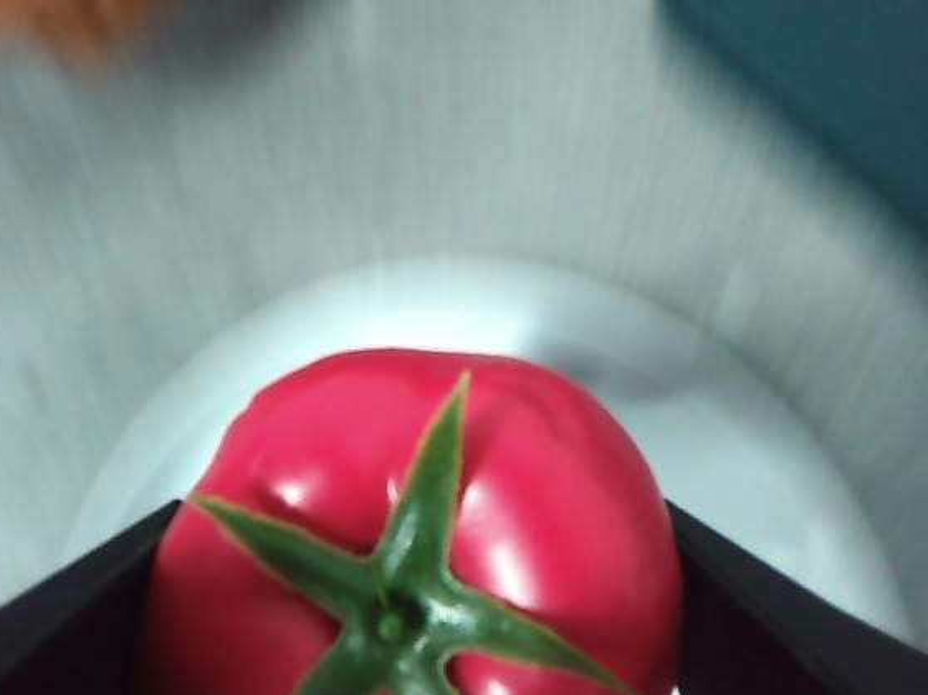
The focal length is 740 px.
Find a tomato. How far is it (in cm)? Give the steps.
Location: (419, 546)
Opposite edges: (161, 545), (674, 545)
Span in the image = 674 - 161 = 513 px
Actual span: about 6.6 cm
Depth = focal length * actual span / span in the image = 740 * 6.6 / 513 = 9.5 cm
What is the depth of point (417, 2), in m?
0.21
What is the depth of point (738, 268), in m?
0.18
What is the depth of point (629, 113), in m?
0.19
